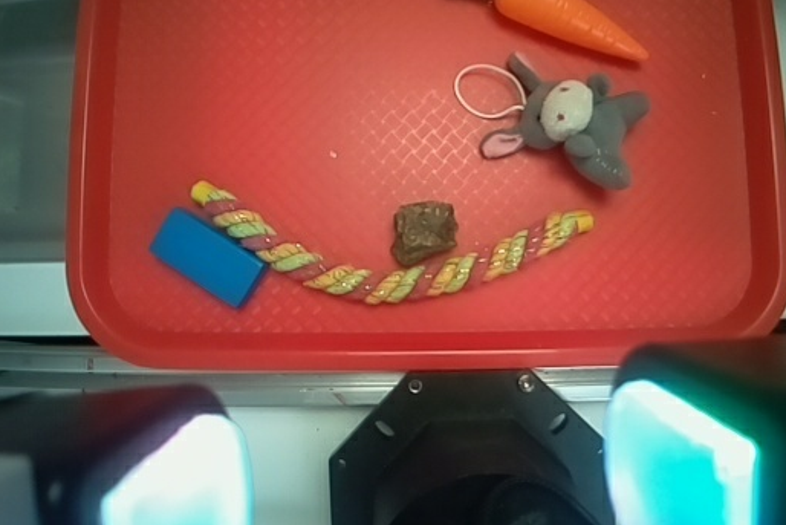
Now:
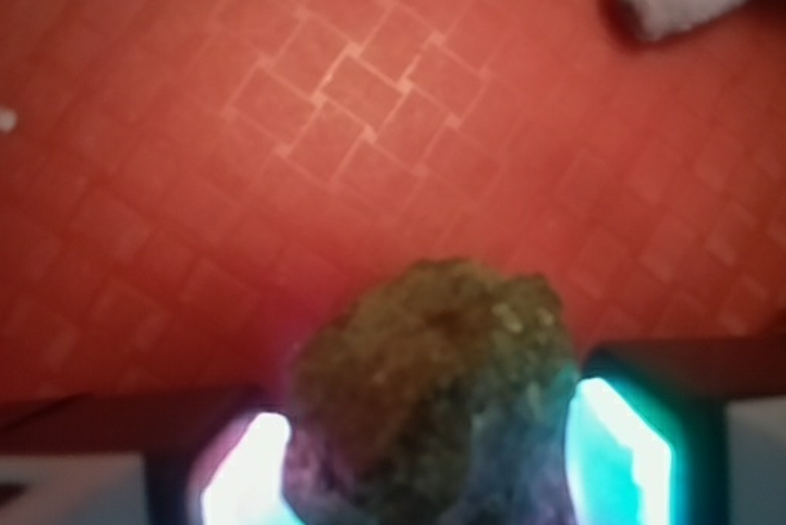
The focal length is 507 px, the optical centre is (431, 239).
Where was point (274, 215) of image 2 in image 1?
[389, 185]
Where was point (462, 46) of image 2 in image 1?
[440, 153]
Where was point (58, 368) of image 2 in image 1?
[335, 209]
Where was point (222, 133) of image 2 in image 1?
[381, 165]
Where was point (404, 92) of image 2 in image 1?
[424, 162]
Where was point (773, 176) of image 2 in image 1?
[523, 199]
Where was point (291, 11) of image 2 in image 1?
[401, 140]
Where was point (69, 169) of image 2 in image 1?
[347, 167]
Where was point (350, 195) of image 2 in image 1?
[407, 184]
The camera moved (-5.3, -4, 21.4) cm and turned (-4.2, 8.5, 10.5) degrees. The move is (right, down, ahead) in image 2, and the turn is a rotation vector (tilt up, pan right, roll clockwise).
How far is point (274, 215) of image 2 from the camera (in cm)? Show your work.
Match in image 1: (389, 185)
Lens distortion: small
With the camera's turn undone = (389, 185) rotated by (4.2, -8.5, -10.5) degrees = (298, 161)
Parallax in y = 161 - 215 = -54 px
Pixels from centre = 161 - 239 = -78 px
Depth = (focal length * move down - pixels from centre * move ahead) / parallax = (507 * (-4) - (-78) * 21.4) / (-54) = (-2028 - (-1669.2)) / (-54) = -358.8 / (-54) = 6.6 cm
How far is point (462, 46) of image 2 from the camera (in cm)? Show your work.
Match in image 1: (440, 153)
Lens distortion: small
With the camera's turn undone = (440, 153) rotated by (4.2, -8.5, -10.5) degrees = (345, 120)
Parallax in x = 345 - 462 = -117 px
Pixels from centre = 345 - 431 = -86 px
Depth = (focal length * move right - pixels from centre * move ahead) / parallax = (507 * (-5.3) - (-86) * 21.4) / (-117) = (-2687.1 - (-1840.4)) / (-117) = -846.7 / (-117) = 7.2 cm
